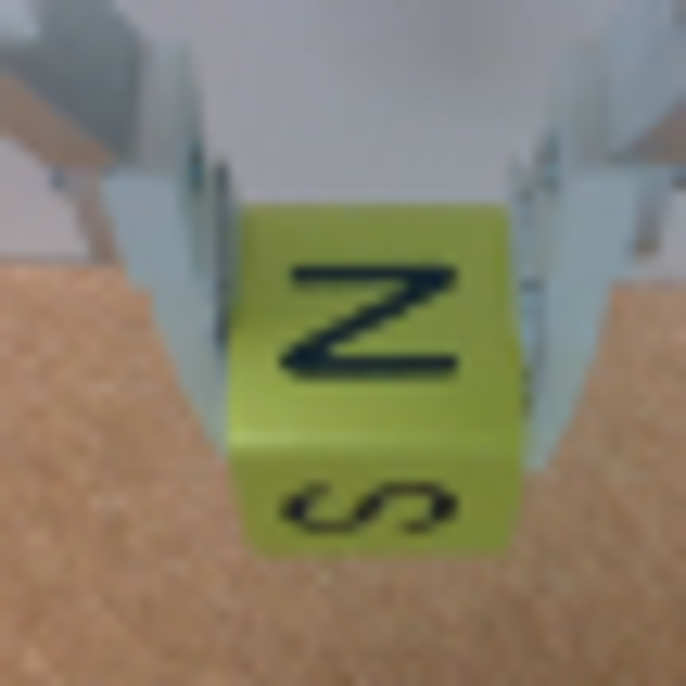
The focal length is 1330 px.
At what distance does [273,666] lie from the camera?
1.417 ft

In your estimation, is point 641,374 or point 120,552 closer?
point 120,552

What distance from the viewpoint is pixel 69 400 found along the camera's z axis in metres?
0.483

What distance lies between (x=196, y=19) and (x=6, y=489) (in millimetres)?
170

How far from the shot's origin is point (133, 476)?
18.41 inches

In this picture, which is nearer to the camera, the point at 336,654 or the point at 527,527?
the point at 336,654

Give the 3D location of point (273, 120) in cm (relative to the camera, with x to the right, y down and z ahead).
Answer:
(-2.4, -7.6, 46.2)

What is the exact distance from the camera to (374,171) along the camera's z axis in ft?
1.574

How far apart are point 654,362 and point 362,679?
0.169 metres

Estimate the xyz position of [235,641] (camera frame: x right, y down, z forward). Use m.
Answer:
(-0.035, 0.098, 0.436)

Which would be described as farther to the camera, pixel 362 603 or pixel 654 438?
pixel 654 438

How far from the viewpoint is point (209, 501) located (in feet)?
1.521

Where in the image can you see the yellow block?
[387, 400]

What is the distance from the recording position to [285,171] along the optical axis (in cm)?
48.1

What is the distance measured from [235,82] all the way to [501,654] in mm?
209

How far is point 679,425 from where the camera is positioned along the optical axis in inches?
19.31

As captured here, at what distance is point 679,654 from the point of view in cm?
44.2

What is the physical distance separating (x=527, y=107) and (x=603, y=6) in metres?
0.047
